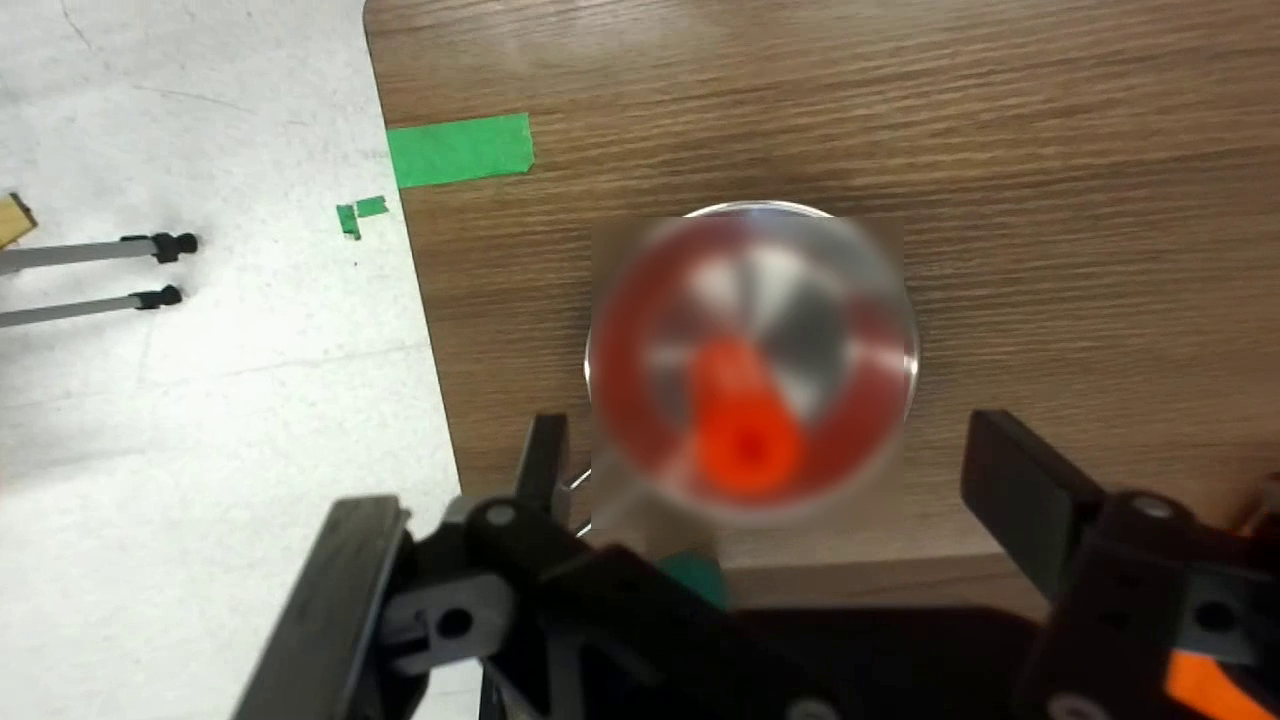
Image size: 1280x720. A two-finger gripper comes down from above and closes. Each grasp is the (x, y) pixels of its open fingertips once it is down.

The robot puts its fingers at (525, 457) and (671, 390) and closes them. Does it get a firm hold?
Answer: No

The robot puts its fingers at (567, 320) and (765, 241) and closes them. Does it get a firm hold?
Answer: No

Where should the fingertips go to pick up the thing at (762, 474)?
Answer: [[665, 461], [806, 384]]

